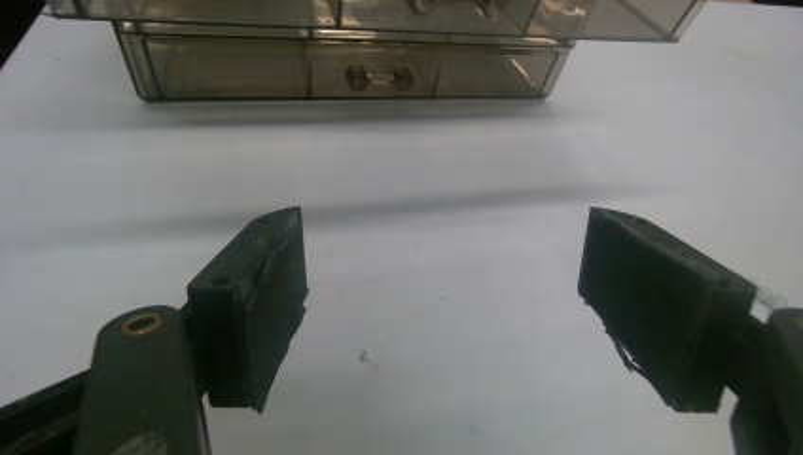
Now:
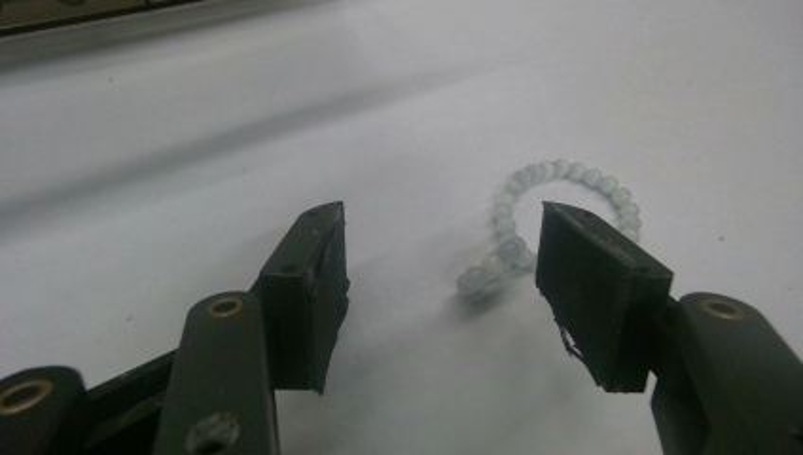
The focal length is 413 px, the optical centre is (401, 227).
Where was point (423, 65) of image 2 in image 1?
[617, 179]
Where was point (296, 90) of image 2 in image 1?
[528, 175]
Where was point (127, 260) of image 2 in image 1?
[432, 259]
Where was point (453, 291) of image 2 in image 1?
hidden
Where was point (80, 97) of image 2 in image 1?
[392, 148]
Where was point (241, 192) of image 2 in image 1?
[498, 235]
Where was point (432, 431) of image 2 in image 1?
[637, 429]
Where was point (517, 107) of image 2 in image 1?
[690, 226]
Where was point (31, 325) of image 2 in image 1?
[382, 281]
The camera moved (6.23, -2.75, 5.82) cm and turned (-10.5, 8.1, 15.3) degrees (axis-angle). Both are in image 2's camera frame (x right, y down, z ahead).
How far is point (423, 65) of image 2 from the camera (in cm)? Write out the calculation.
In image 1: (617, 179)
Lens distortion: small
Corrected for the turn = (617, 179) rotated by (10.5, -8.1, -15.3) degrees = (527, 58)
Parallax in x = 527 − 423 = 104 px
Pixels from centre = 527 − 401 = 126 px
Depth = (focal length × move right − pixels from centre × move ahead) / parallax = (413 × 6.23 − 126 × 5.82) / 104 = (2572.99 − 733.32) / 104 = 1839.67 / 104 = 17.7 cm
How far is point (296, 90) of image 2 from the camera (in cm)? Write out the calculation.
In image 1: (528, 175)
Lens distortion: small
Corrected for the turn = (528, 175) rotated by (10.5, -8.1, -15.3) degrees = (443, 74)
Parallax in x = 443 − 296 = 147 px
Pixels from centre = 443 − 401 = 42 px
Depth = (focal length × move right − pixels from centre × move ahead) / parallax = (413 × 6.23 − 42 × 5.82) / 147 = (2572.99 − 244.44) / 147 = 2328.55 / 147 = 15.8 cm
